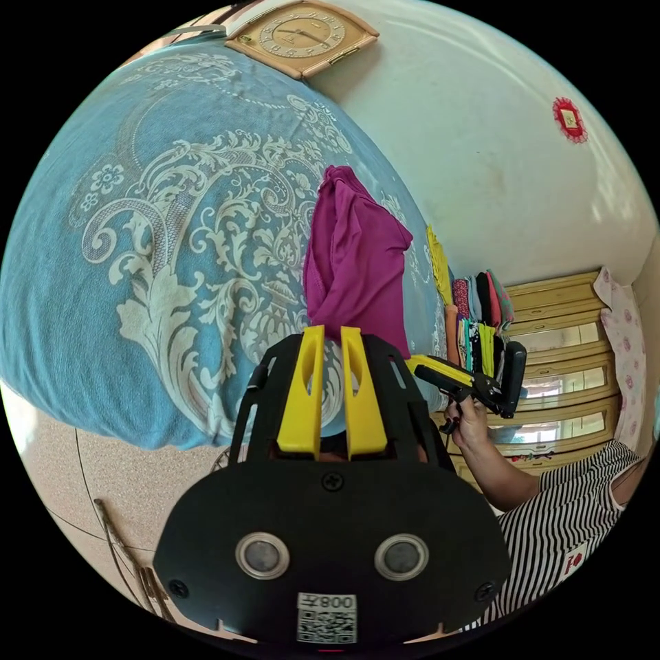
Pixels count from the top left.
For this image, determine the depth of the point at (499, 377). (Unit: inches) 41.1in
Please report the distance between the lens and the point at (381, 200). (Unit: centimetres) 56.6cm
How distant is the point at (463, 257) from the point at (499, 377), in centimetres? 102.1cm
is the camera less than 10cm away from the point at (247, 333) no
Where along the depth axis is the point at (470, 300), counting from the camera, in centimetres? 134.6cm
